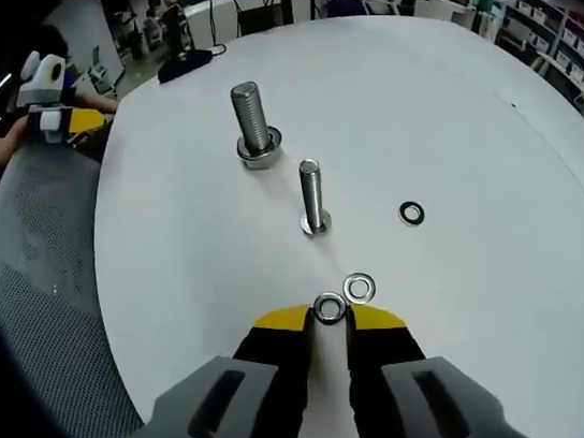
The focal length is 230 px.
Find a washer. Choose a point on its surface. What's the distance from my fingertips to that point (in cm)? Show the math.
Where the fingertips would meet: at (337, 300), depth ~ 12.8 cm
Washer: at (356, 277), depth ~ 13.0 cm
Forward = object depth - fingertip depth = 13.0 - 12.8 = 0.2 cm
Right of the fingertips ~ 1.1 cm
Down from the fingertips ~ -1.3 cm
Straight-line distance = sqrt(forward**2 + right**2 + down**2) = sqrt(0.2**2 + 1.1**2 + (-1.3)**2) = 1.7 cm
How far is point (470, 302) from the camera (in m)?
0.116
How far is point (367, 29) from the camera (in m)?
0.381
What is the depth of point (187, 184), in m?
0.170
